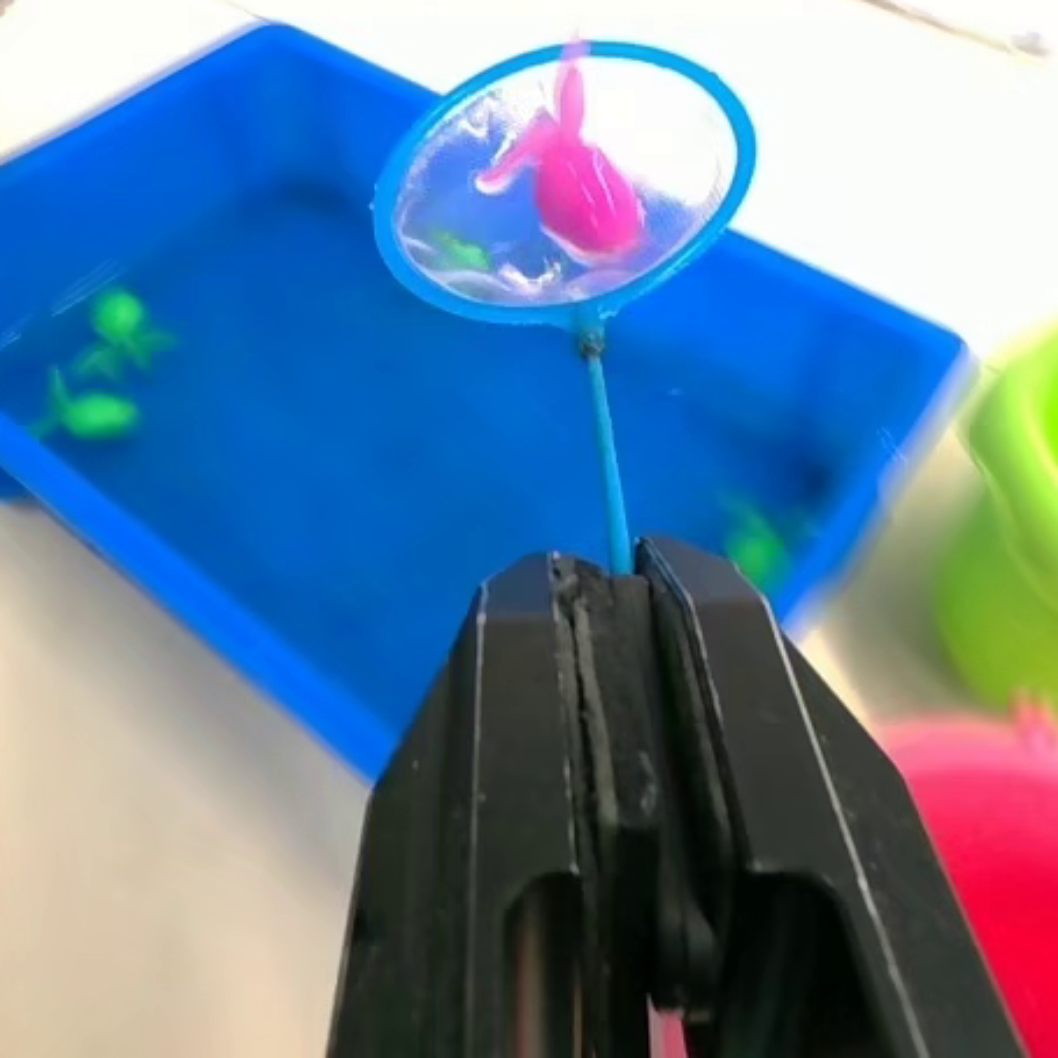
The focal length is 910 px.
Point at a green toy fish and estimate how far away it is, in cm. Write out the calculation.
Location: (124, 326)
Opposite edges: (77, 372), (144, 312)
Apparent size = √((144 - 77)² + (372 - 312)²) = 90 px
True size ≈ 3.3 cm
Depth = focal length × true size / apparent size = 910 × 3.3 / 90 = 33.4 cm
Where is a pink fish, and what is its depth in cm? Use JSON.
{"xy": [589, 203], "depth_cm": 18.4}
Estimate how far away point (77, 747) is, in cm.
25.5
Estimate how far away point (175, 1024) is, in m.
0.216
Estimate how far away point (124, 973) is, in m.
0.223
